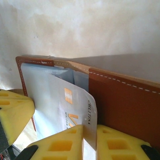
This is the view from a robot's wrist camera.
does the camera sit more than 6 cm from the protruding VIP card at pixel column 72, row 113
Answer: Yes.
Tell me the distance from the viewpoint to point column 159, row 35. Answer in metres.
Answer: The camera is separated from point column 159, row 35 by 0.064 m.
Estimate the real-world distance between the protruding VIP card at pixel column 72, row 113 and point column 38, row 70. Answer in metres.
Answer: The protruding VIP card at pixel column 72, row 113 and point column 38, row 70 are 0.049 m apart.
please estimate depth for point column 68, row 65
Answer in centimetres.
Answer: Measured from the camera, point column 68, row 65 is 10.5 cm away.
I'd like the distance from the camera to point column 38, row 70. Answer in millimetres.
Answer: The estimated depth of point column 38, row 70 from the camera is 116 mm.
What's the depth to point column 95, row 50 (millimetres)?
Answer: Point column 95, row 50 appears at a camera distance of 90 mm.
